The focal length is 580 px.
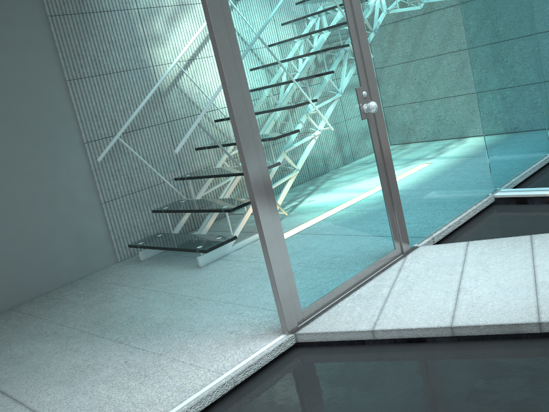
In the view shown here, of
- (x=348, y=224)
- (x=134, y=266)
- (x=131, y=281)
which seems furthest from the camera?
(x=134, y=266)

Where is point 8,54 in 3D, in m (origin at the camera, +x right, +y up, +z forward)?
(-1.56, 0.89, 3.40)

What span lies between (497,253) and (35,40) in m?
2.88

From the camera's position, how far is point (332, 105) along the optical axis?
2.37m

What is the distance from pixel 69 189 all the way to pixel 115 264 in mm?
571

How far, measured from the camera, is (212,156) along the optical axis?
4.42 m

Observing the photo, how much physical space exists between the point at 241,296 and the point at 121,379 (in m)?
0.71

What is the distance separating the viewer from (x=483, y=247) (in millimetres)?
2539

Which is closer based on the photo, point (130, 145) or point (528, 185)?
point (528, 185)

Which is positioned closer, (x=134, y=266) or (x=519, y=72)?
(x=519, y=72)

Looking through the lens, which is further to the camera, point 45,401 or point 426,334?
point 45,401

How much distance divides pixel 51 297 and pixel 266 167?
1.95 meters

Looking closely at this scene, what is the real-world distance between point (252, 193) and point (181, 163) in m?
2.26

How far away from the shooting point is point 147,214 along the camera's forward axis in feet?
13.2

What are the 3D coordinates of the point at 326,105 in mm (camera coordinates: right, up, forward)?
(211, 411, 2342)

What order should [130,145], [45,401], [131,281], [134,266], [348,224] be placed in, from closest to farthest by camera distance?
[45,401], [348,224], [131,281], [134,266], [130,145]

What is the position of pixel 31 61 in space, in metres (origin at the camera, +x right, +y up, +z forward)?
(-1.47, 0.87, 3.48)

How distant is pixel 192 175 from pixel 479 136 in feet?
6.14

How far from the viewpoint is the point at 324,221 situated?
232 centimetres

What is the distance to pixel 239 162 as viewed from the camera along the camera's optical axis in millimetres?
4591

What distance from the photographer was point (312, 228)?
7.46ft

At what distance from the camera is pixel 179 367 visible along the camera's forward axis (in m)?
2.13

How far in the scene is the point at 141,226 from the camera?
13.1 ft
